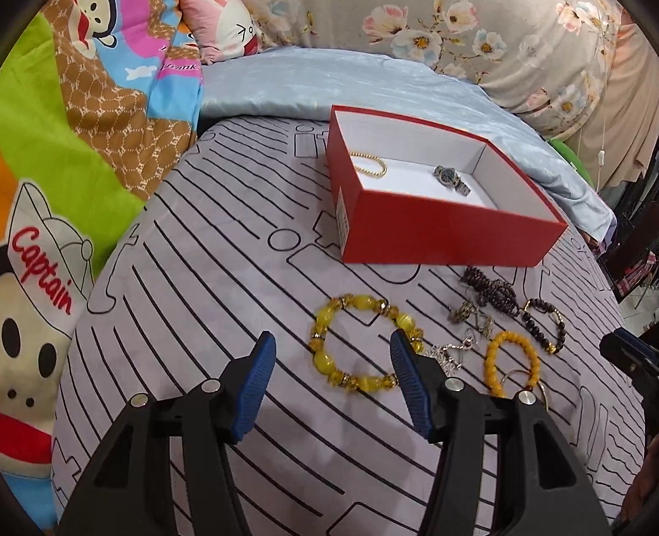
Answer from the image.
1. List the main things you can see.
Open box, beaded bracelets, chain jewellery, patterned bedding, gripper jaws
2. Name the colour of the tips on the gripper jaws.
Blue
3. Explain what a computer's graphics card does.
A graphics card processes and produces the images shown on a computer's display.
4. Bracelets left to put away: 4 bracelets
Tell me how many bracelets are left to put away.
There are 4 bracelets left to put away.
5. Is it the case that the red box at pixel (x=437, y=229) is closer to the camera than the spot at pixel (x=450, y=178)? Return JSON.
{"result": true}
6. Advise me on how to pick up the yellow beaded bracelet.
Grip it gently and lift slowly, without stretching it.
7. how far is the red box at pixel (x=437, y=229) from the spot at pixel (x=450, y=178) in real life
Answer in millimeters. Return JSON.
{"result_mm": 162}
